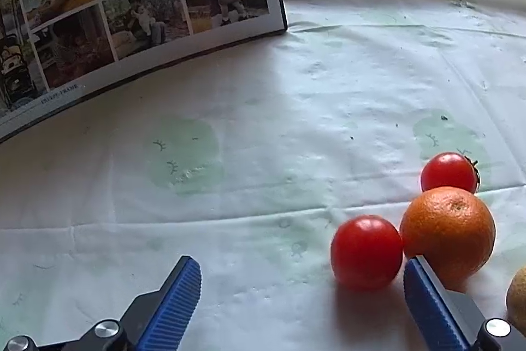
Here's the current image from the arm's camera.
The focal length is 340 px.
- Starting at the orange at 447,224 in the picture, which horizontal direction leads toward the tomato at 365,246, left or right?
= left
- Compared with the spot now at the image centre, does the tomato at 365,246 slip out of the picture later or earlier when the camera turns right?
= later
